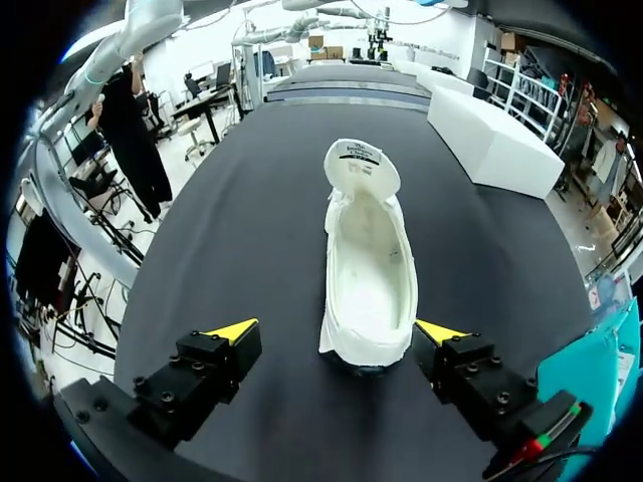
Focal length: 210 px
Tell me the distance from the camera to pixel (382,131).
(A) 519 mm
(B) 260 mm
(C) 130 mm
=> A
Is pixel (373,401) farther from the camera than pixel (492,278), or is it the other way around?
(A) pixel (373,401)
(B) pixel (492,278)
=> B
depth of pixel (283,70) relative to pixel (417,229), how much more
(A) 1519 mm
(B) 4230 mm
(C) 910 mm
(D) 2535 mm
=> D
Give me the range from the camera to pixel (328,103).
(A) 2328 mm
(B) 676 mm
(C) 1254 mm
=> B
please estimate depth for pixel (176,180)
(A) 993 mm
(B) 1780 mm
(C) 554 mm
=> B
What distance separates pixel (492,278) from pixel (283,70)?
(A) 2628 mm
(B) 4420 mm
(C) 1563 mm
(D) 7433 mm
=> B
